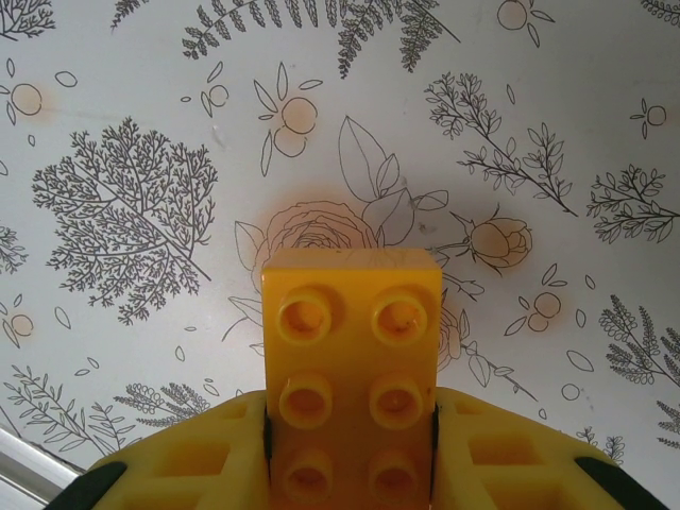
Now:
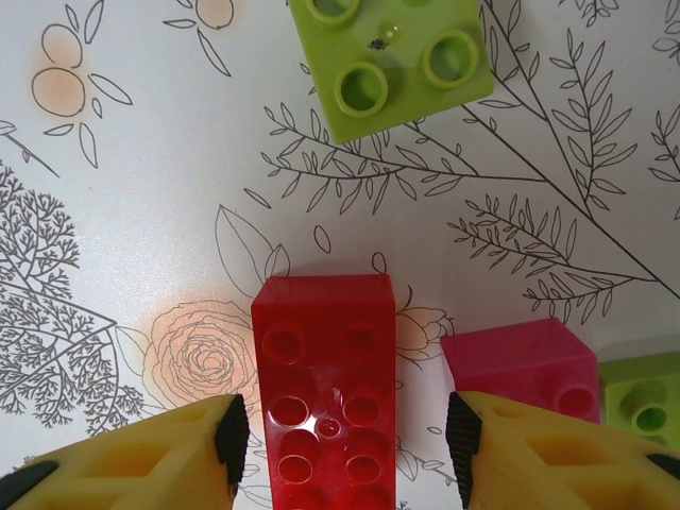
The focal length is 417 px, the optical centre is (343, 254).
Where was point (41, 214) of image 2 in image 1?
out of view
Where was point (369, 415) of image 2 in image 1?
moved
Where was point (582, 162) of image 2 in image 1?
out of view
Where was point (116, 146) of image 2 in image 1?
out of view
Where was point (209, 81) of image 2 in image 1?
out of view
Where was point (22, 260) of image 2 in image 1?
out of view
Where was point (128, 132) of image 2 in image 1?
out of view
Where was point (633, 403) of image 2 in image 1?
out of view
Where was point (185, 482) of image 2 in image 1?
on the gripper
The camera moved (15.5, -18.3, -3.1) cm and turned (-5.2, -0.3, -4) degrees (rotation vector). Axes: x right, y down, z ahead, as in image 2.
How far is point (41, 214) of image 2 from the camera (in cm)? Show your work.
In image 1: out of view, so can't triangulate
Depth by eye ≈ 10.5 cm
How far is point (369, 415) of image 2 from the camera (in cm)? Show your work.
In image 1: it moved, so can't triangulate
Depth by eye ≈ 9.3 cm
